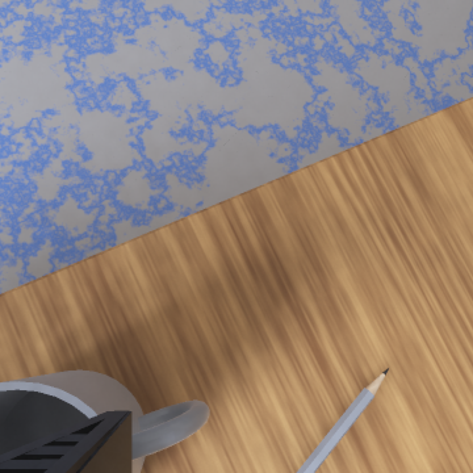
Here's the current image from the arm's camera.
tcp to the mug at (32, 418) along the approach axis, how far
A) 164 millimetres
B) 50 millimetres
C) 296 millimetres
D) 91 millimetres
A)
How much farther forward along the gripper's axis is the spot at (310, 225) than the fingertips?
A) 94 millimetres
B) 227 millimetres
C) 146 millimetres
B)
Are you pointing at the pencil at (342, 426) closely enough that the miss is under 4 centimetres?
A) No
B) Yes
A)
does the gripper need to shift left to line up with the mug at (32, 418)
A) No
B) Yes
B)
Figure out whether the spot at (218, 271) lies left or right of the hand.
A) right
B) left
B)
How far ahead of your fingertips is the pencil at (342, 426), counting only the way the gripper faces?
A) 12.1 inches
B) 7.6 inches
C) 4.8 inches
B)
